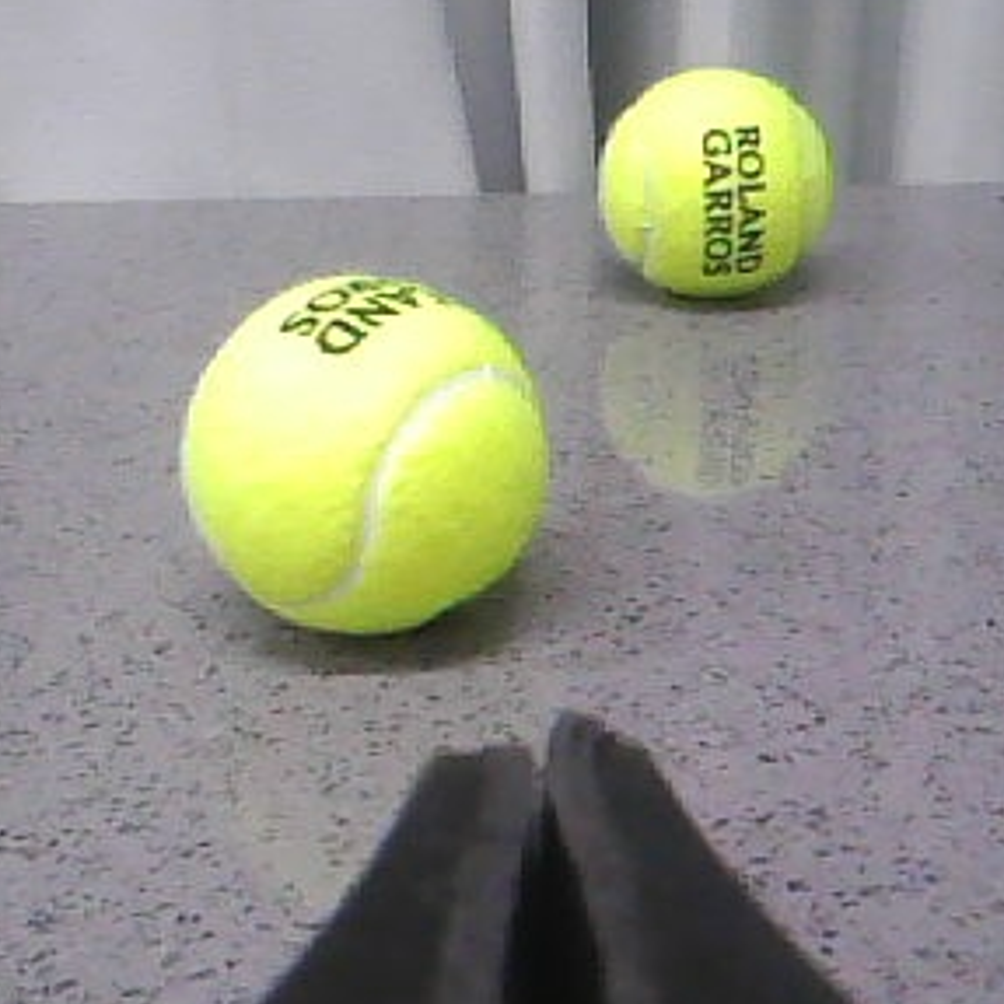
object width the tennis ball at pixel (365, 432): 2.7 inches
